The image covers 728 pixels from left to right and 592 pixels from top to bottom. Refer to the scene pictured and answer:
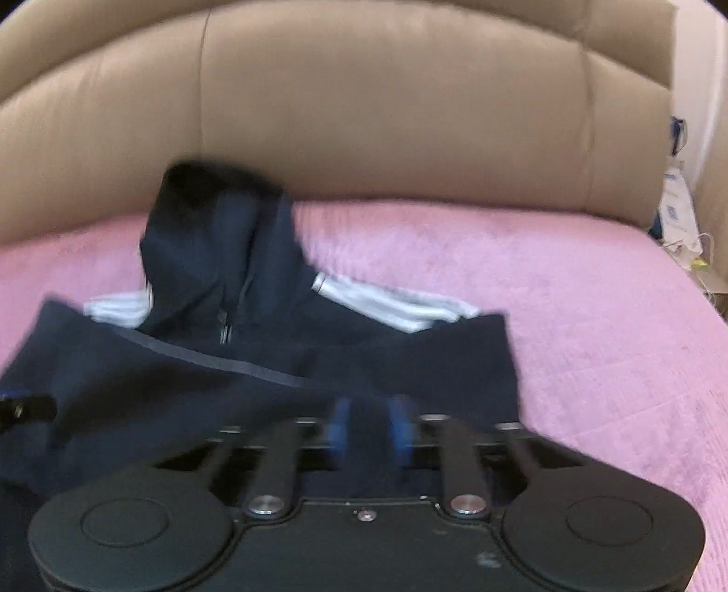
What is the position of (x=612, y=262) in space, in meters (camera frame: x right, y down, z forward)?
(0.415, -0.065, 0.470)

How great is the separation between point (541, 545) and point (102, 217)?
0.715m

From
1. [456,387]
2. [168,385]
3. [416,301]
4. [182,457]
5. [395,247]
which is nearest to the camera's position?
[182,457]

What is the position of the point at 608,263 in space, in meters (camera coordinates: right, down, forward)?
(0.402, -0.062, 0.467)

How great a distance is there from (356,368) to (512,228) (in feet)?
1.230

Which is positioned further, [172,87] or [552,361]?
[172,87]

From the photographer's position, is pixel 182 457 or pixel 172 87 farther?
pixel 172 87

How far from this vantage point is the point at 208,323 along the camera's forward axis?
1.014 ft

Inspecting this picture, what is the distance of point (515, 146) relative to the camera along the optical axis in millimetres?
516

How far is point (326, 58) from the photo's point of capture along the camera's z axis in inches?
16.63

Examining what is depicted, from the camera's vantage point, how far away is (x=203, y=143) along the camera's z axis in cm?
45.4

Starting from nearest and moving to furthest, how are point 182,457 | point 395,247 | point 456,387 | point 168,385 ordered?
1. point 182,457
2. point 168,385
3. point 456,387
4. point 395,247

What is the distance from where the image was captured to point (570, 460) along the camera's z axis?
0.217 feet

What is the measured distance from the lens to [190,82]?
0.407 m

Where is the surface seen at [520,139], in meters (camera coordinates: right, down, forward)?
(0.266, -0.273, 0.510)

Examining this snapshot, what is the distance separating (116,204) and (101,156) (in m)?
0.095

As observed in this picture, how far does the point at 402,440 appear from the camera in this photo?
0.306 feet

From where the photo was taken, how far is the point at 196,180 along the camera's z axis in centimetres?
44.5

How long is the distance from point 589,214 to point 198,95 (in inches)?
29.77

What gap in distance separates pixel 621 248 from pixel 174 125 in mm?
798

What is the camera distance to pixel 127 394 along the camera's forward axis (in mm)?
196

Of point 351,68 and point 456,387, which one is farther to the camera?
point 351,68

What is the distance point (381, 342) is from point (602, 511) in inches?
10.61
